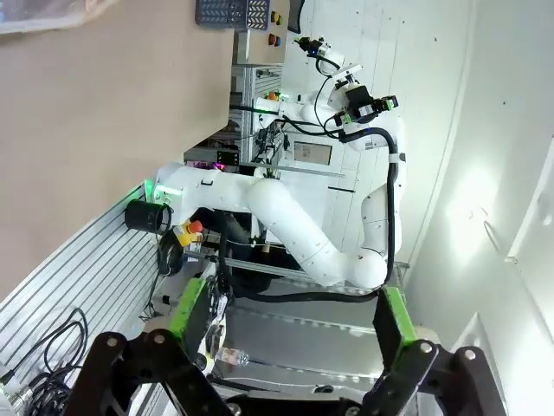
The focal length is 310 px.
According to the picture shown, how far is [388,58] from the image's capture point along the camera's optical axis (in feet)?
7.775

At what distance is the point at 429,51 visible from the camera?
7.485 ft

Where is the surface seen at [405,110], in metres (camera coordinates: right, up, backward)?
(1.218, 0.937, -2.546)

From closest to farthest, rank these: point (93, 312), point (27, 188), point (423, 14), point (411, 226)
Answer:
point (27, 188), point (93, 312), point (423, 14), point (411, 226)

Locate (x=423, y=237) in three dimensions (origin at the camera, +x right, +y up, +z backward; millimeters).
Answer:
(1632, -237, -3067)

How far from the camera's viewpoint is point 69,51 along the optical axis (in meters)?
0.350

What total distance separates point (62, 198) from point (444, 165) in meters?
3.100

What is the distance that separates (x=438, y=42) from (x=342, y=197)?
1748mm

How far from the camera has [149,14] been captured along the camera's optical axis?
0.486 metres

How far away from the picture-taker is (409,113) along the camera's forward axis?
255.2cm

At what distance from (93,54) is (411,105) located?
273.1 centimetres

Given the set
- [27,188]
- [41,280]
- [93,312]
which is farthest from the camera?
[93,312]

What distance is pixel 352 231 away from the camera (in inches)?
120.70

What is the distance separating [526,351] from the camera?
50.76 inches

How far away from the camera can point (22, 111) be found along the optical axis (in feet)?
0.997

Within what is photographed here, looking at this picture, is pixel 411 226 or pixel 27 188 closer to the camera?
pixel 27 188

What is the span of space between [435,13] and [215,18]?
2550mm

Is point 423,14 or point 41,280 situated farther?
point 423,14

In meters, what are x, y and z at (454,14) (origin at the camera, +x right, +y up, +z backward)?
(1.671, 1.820, -2.086)

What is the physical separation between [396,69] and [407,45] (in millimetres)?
256

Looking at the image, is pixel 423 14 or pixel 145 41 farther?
pixel 423 14

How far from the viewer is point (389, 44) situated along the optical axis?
2312 mm

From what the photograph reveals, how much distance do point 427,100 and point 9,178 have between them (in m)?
2.972
